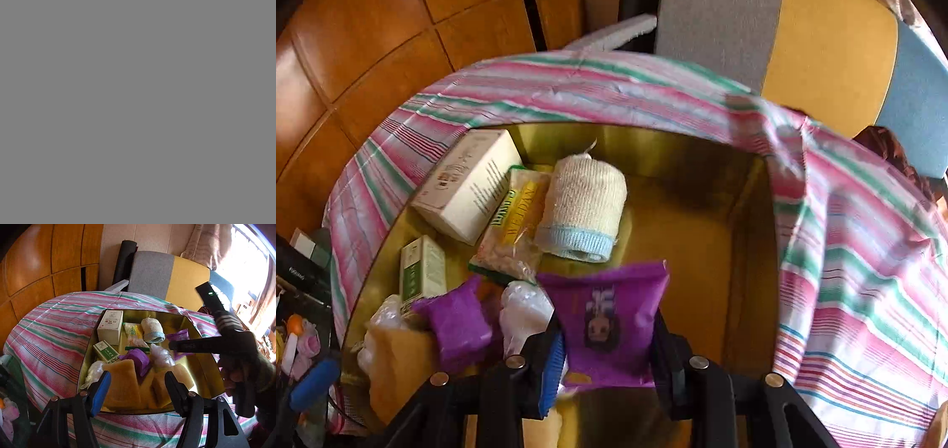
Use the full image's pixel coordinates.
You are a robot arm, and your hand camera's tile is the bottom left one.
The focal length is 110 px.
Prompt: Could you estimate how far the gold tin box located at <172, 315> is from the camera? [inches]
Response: 12.9 inches

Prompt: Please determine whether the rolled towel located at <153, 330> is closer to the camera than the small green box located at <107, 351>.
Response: nope

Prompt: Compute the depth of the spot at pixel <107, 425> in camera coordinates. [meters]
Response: 0.136 meters

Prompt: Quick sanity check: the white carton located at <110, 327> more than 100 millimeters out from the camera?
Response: yep

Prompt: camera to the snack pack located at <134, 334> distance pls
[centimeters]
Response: 26.4 centimeters

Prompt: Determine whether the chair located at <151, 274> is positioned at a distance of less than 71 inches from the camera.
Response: yep

